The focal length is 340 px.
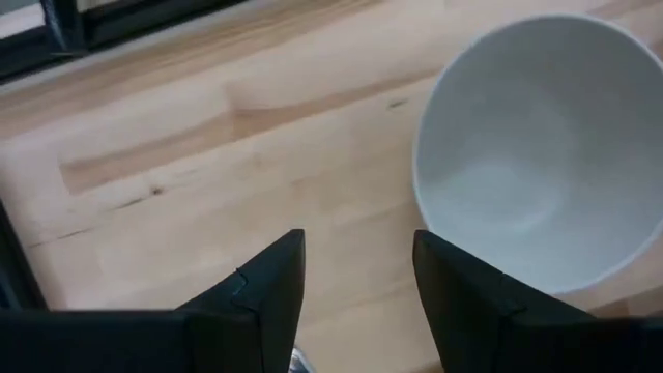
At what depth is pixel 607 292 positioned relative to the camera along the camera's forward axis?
277 millimetres

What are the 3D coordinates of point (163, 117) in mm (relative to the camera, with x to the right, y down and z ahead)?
(-132, -56, 258)

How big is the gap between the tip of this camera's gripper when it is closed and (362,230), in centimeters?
16.0

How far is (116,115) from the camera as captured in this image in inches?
10.15

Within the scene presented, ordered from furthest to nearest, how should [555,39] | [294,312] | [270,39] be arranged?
[270,39]
[555,39]
[294,312]

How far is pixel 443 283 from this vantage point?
83mm

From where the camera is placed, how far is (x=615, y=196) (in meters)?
0.23

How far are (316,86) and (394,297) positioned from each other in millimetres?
180

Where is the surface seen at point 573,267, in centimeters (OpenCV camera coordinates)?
(15.7, 5.1, 21.7)

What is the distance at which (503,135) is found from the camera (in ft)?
0.87

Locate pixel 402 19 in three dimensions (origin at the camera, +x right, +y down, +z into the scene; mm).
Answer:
(53, -131, 255)

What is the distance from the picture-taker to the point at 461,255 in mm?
85

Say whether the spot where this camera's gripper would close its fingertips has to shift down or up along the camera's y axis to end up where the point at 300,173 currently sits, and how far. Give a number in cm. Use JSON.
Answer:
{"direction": "up", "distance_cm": 3.2}

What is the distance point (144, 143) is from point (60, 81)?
0.08 meters

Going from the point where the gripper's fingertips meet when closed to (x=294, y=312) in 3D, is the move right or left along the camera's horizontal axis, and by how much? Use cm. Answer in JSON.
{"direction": "left", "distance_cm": 2.0}

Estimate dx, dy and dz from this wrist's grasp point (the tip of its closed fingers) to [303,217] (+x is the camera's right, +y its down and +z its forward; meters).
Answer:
(-0.034, 0.003, 0.157)

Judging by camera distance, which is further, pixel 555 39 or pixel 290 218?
pixel 290 218

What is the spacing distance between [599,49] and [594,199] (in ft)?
0.34

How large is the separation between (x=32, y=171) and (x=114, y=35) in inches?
4.98

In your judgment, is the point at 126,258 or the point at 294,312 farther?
the point at 126,258

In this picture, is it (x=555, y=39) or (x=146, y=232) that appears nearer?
(x=555, y=39)

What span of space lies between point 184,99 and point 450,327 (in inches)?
9.82

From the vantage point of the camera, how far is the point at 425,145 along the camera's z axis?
21.6cm

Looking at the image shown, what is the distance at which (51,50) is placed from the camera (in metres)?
0.23

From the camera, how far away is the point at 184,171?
262 mm

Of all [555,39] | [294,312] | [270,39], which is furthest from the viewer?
[270,39]

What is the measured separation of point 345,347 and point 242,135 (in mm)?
191
